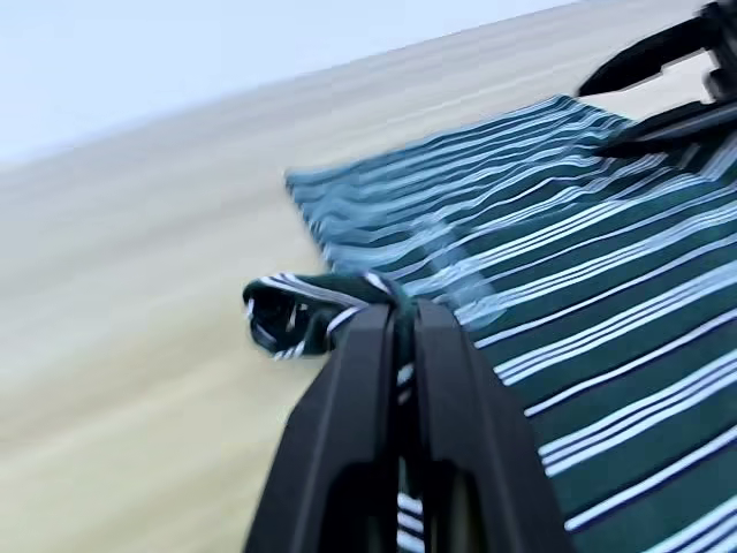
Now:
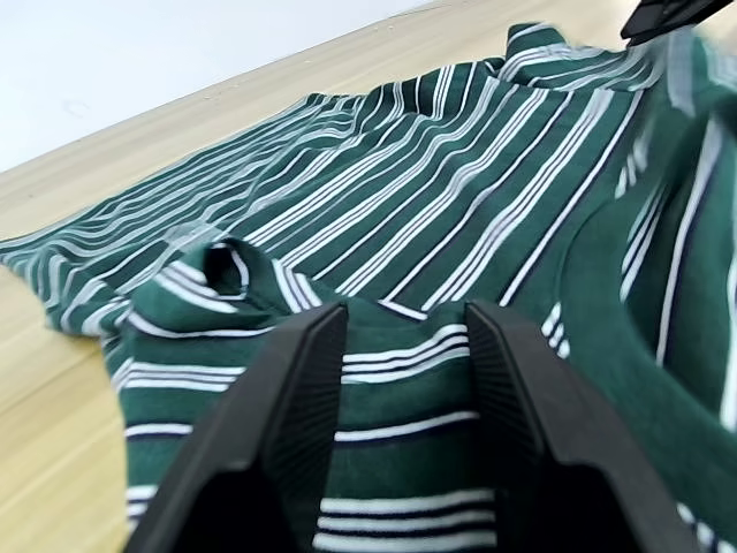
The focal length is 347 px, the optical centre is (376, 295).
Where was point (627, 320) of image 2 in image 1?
out of view
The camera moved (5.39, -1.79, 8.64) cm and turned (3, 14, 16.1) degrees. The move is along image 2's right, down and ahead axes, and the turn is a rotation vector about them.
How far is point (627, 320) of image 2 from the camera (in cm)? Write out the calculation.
Same point in image 1: out of view, so can't triangulate
Depth ≈ 10.6 cm
